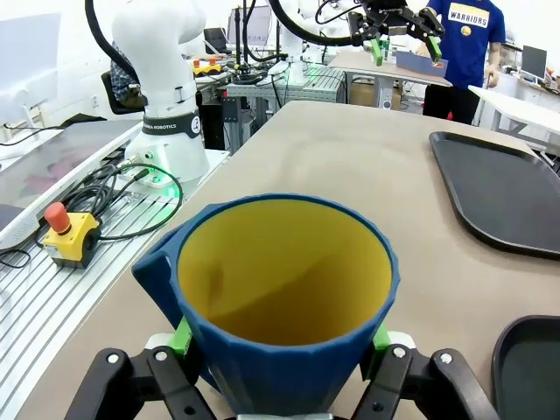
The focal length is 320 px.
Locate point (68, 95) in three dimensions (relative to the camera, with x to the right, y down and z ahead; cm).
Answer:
(-199.0, -113.5, 234.3)

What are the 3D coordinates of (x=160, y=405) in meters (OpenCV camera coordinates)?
(-0.074, 0.116, 0.161)

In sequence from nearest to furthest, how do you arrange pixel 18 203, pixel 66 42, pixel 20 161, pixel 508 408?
pixel 508 408 → pixel 18 203 → pixel 20 161 → pixel 66 42

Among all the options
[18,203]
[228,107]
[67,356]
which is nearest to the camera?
[67,356]

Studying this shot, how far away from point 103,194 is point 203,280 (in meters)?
0.568

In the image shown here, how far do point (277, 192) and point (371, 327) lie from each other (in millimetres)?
302

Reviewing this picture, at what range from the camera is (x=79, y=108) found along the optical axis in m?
2.496

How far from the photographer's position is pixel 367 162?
44.6 cm

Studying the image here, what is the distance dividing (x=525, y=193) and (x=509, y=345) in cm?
31.0

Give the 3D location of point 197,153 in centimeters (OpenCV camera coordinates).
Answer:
(-18.0, -13.6, 65.6)

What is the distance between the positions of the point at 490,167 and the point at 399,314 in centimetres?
37.8

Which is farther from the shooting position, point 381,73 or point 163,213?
point 381,73

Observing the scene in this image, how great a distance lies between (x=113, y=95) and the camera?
89.17 inches

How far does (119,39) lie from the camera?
17.80 inches

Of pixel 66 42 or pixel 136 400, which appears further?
pixel 66 42

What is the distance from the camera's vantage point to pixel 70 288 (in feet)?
1.364

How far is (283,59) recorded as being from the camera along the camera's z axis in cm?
156.5

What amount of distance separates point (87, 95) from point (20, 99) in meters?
2.206

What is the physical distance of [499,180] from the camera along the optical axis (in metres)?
0.411

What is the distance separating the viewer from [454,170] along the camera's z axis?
1.407 feet

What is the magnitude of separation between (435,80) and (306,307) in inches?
59.53

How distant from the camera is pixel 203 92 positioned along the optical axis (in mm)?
2492

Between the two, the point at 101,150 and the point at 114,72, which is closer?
the point at 101,150
